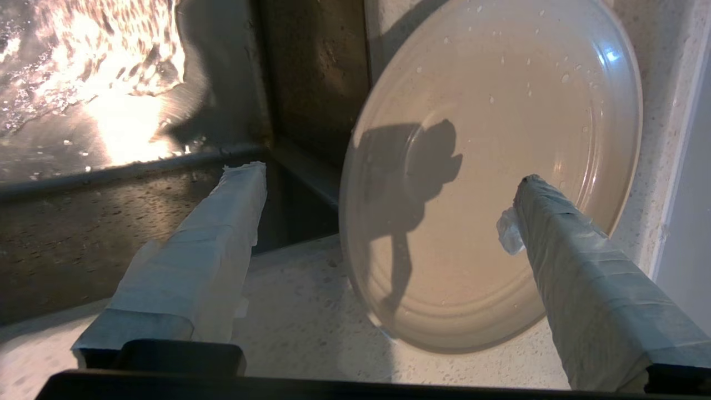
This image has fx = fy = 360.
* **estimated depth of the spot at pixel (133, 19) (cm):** 33.0
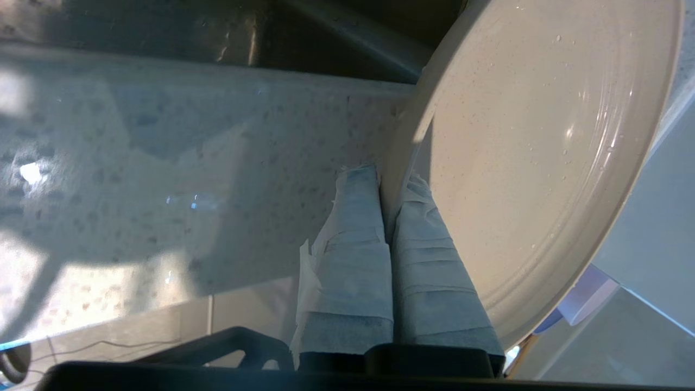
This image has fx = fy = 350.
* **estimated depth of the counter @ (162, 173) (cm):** 13.1
